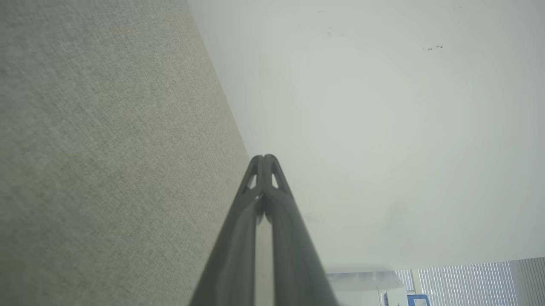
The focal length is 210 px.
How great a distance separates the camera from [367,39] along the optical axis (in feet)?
1.685

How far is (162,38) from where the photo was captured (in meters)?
0.231

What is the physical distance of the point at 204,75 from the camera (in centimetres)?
31.7

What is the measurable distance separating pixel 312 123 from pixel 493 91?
20.72 inches

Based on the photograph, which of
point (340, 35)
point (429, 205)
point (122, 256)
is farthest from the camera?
point (429, 205)

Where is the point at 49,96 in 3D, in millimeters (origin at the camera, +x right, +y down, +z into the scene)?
(-138, -30, 120)

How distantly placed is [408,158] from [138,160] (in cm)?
79.2

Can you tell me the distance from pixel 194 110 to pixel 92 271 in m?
0.194

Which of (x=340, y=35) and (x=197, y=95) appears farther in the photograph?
(x=340, y=35)

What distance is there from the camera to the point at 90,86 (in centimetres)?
14.6

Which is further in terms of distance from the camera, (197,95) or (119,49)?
(197,95)

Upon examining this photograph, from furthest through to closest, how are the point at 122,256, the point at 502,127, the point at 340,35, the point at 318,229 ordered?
the point at 318,229 → the point at 502,127 → the point at 340,35 → the point at 122,256

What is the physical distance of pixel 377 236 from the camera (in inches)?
37.12

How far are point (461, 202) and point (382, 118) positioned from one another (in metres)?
0.478

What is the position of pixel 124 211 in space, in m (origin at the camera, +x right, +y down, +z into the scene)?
(-0.117, 0.052, 0.160)

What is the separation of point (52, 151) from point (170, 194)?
0.344 ft

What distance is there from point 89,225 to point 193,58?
239mm

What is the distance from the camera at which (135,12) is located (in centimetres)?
19.7

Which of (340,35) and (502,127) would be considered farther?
(502,127)

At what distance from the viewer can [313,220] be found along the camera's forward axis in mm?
920

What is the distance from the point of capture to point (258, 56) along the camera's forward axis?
1.805 ft

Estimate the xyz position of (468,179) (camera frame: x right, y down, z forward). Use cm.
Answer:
(70.7, 12.4, 71.6)

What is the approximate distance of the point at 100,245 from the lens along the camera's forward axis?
0.140 m
